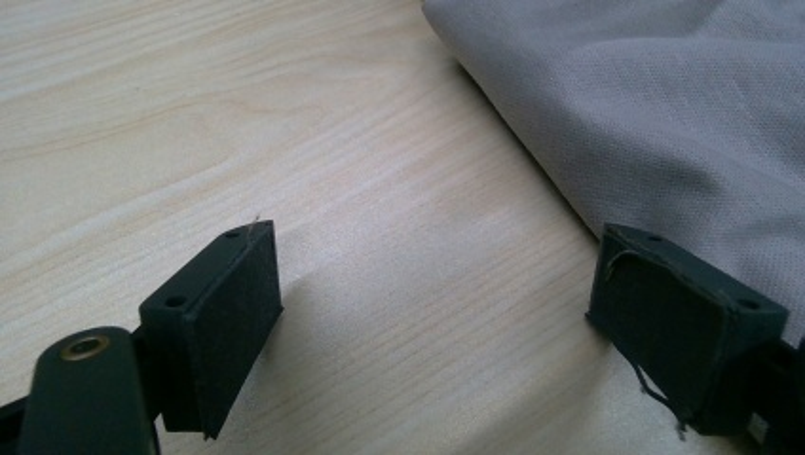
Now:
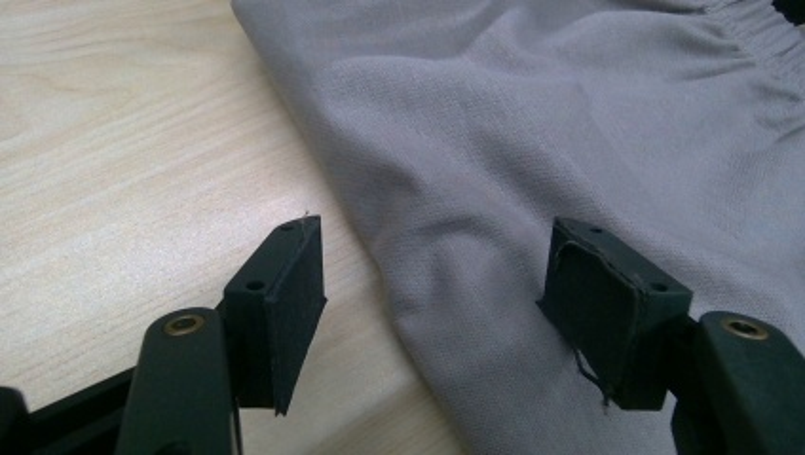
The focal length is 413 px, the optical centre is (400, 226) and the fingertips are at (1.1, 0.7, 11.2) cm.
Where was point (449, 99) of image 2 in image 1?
[722, 79]
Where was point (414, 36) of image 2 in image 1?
[636, 18]
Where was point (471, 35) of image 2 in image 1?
[703, 9]
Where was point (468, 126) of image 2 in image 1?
[750, 109]
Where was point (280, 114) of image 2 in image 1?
[478, 120]
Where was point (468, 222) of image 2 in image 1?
[786, 224]
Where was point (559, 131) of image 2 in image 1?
out of view
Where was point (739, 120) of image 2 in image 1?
out of view
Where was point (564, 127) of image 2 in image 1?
out of view
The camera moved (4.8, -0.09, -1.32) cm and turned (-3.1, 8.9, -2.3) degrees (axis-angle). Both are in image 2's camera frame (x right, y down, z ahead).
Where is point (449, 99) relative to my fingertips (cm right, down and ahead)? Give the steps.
In image 1: (722, 79)
Lens distortion: small
Corrected for the turn = (722, 79) rotated by (3.1, -8.9, 2.3) degrees = (639, 80)
Disparity in x = 639 − 449 = 190 px
Pixels from centre = 639 − 400 = 239 px
Depth = (focal length × move right − pixels from centre × move ahead) / disparity = (413 × 4.8 − 239 × (-1.32)) / 190 = (1982.4 − (-315.48)) / 190 = 2297.88 / 190 = 12.1 cm
Right of the camera = (x − centre x) × depth / focal length = (449 − 400) × 12.1 / 413 = 1.4 cm
Down from the camera = (y − centre y) × depth / focal length = (99 − 226) × 12.1 / 413 = -3.7 cm
Offset = (right, down, depth) − fingertips = (1.4, -3.7, 12.1) − (1.1, 0.7, 11.2) = (0.3, -4.4, 0.9) cm
Between the fingers? no
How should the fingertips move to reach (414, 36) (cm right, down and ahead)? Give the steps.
In image 1: (636, 18)
Lens distortion: small
Corrected for the turn = (636, 18) rotated by (3.1, -8.9, 2.3) degrees = (570, 14)
Disparity in x = 570 − 414 = 156 px
Pixels from centre = 570 − 400 = 170 px
Depth = (focal length × move right − pixels from centre × move ahead) / disparity = (413 × 4.8 − 170 × (-1.32)) / 156 = (1982.4 − (-224.4)) / 156 = 2206.8 / 156 = 14.1 cm
Right of the camera = (x − centre x) × depth / focal length = (414 − 400) × 14.1 / 413 = 0.5 cm
Down from the camera = (y − centre y) × depth / focal length = (36 − 226) × 14.1 / 413 = -6.5 cm
Offset = (right, down, depth) − fingertips = (0.5, -6.5, 14.1) − (1.1, 0.7, 11.2) = (-0.6, -7.2, 2.9) cm
Between the fingers? no
